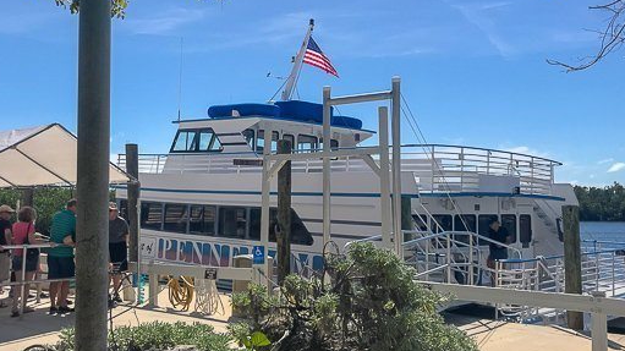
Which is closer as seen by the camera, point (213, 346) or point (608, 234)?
point (213, 346)

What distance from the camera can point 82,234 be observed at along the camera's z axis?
97.4 inches

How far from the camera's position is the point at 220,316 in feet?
33.2

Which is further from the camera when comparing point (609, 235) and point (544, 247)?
point (609, 235)

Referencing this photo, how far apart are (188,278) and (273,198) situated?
5393mm

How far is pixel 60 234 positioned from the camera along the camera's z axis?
922 cm

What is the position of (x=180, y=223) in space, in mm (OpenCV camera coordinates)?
(-3795, 1371, 18193)

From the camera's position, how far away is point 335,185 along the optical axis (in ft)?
48.6

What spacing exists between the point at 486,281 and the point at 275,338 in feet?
32.3

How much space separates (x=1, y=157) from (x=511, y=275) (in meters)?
9.80

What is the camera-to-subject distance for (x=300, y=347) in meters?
5.30

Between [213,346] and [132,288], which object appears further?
[132,288]

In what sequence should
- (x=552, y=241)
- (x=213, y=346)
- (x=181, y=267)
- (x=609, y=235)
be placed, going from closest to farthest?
(x=213, y=346) → (x=181, y=267) → (x=552, y=241) → (x=609, y=235)

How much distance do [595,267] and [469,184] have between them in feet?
10.4

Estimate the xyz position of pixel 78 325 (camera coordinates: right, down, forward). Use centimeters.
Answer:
(-93, 60, 251)

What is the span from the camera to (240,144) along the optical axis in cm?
1798

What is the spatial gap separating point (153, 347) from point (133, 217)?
9.78 meters

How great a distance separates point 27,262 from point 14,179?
1.59 meters

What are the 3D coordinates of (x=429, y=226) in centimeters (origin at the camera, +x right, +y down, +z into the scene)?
(253, 111, 1387)

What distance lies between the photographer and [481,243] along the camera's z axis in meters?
15.1

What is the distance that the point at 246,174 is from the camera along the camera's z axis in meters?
16.7

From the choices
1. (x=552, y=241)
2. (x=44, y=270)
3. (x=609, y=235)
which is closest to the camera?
(x=44, y=270)

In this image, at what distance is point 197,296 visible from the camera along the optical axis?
10.5 meters
